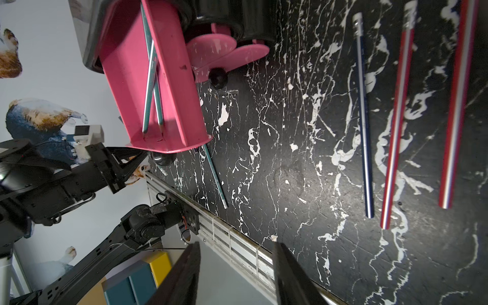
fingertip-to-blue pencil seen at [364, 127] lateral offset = 13 cm to the right
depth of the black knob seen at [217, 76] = 26 cm
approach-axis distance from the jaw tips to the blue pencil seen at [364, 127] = 10 cm
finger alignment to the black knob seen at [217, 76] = 3 cm to the left, 7 cm up
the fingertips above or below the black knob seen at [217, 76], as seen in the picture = below
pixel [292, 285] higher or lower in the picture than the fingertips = lower
